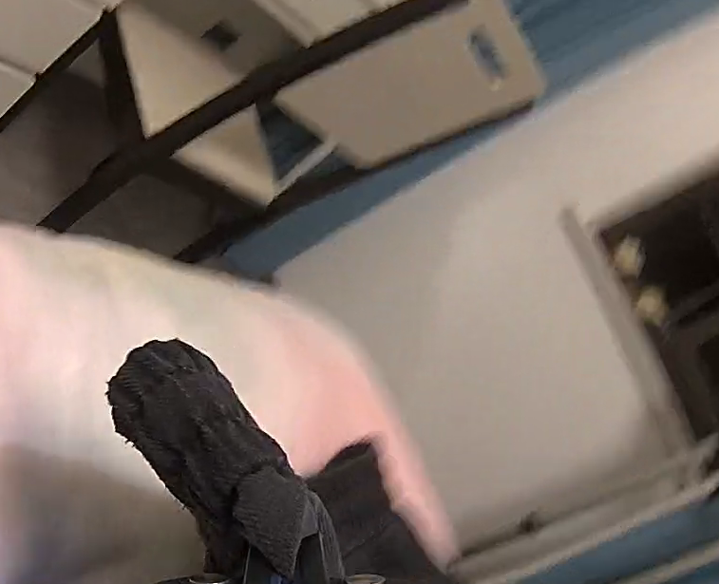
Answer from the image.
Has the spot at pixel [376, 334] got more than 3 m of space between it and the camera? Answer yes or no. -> No.
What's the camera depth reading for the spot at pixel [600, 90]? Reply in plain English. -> The distance between the lens and the spot at pixel [600, 90] is 1.6 m.
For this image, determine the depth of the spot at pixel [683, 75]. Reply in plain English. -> Relative to the camera, the spot at pixel [683, 75] sits at a depth of 1.6 m.
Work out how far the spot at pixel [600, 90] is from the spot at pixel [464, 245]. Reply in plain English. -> In the real scene, the spot at pixel [600, 90] and the spot at pixel [464, 245] are separated by 0.5 m, point to point.
